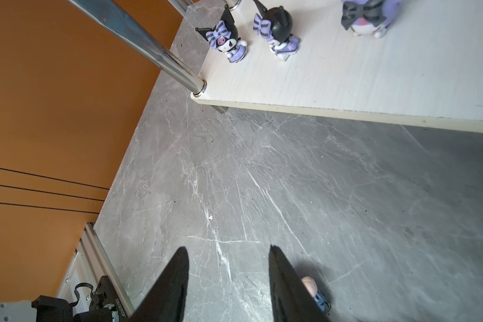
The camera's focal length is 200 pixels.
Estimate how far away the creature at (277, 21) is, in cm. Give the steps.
Real span ≈ 3.5 cm
Opposite edges: (261, 35), (289, 12)
Span in pixels = √((289 - 261)² + (35 - 12)²) = 36 px
Depth = focal length × real span / span in pixels = 200 × 3.5 / 36 = 19.4 cm
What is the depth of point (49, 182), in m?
0.504
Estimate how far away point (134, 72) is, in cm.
60.4
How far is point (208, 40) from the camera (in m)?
0.252
